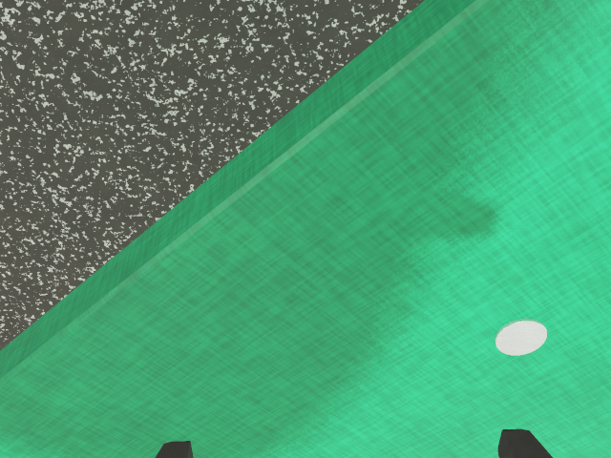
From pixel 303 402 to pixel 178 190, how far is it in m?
0.821

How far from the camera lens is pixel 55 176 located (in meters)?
1.100

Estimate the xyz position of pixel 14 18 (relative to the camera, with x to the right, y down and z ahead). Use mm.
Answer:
(-393, -285, 936)

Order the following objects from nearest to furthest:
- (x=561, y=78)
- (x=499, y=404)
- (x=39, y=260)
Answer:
1. (x=561, y=78)
2. (x=499, y=404)
3. (x=39, y=260)

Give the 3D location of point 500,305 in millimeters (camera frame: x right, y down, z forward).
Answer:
(86, 34, 308)

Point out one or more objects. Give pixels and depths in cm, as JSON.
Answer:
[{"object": "coin", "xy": [520, 337], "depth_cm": 31.8}]

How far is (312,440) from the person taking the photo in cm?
36.7

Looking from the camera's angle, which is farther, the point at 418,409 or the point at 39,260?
the point at 39,260

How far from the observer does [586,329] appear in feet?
1.049

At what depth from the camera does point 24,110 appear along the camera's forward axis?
1024 mm

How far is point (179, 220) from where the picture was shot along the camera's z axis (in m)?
0.288

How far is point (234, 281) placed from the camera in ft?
0.959

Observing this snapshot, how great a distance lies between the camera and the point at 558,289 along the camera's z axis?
0.303m

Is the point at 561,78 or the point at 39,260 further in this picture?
the point at 39,260

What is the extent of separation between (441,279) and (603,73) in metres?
0.104

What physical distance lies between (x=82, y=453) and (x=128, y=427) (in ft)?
0.115

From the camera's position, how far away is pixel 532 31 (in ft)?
0.744

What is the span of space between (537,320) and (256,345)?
12.8 centimetres
